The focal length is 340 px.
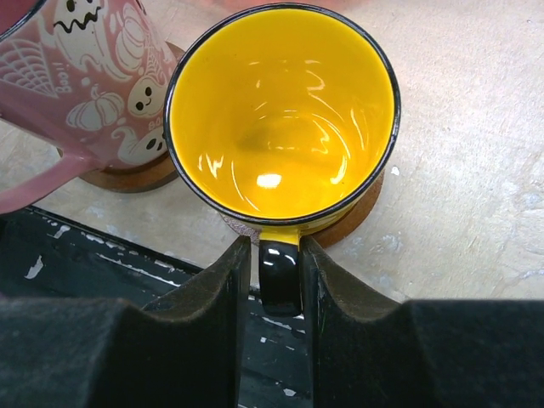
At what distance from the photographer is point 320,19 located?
0.130 meters

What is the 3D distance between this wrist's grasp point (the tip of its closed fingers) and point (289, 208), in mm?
24

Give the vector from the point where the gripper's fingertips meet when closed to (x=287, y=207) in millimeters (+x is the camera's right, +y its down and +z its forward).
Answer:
(6, -16, 17)

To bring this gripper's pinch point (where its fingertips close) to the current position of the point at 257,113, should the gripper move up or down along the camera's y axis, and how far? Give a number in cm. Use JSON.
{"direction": "up", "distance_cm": 6.5}

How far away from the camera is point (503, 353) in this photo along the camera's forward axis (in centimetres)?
3.1

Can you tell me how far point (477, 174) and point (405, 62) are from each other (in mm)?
88

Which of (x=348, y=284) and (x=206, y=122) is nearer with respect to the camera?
(x=348, y=284)

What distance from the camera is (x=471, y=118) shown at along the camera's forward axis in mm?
213

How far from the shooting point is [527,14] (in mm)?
223

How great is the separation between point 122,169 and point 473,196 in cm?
21.8

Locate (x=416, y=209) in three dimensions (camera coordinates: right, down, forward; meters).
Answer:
(0.086, 0.001, 0.205)

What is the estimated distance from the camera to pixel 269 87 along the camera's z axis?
163 millimetres

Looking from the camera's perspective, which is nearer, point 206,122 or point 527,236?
point 206,122

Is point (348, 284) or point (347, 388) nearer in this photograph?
point (347, 388)

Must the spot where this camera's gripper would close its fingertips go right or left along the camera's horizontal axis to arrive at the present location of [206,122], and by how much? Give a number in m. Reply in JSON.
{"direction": "left", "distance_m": 0.031}

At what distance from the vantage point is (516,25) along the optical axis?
0.222 m

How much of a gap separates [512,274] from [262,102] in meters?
0.175

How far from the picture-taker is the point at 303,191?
0.559 feet

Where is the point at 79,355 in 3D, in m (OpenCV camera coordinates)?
(-0.019, 0.014, 0.031)

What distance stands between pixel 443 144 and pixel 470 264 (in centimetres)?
7.7

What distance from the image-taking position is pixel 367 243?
204 millimetres

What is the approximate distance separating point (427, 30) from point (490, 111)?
0.231 ft

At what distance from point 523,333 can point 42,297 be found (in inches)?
9.95

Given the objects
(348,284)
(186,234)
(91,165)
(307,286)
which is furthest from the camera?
(186,234)

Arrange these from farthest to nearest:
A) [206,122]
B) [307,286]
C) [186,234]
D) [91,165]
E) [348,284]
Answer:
[186,234] > [91,165] > [206,122] > [307,286] > [348,284]

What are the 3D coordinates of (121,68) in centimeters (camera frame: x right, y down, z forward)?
(-6.7, -6.0, 14.1)

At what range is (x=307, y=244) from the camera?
0.132 meters
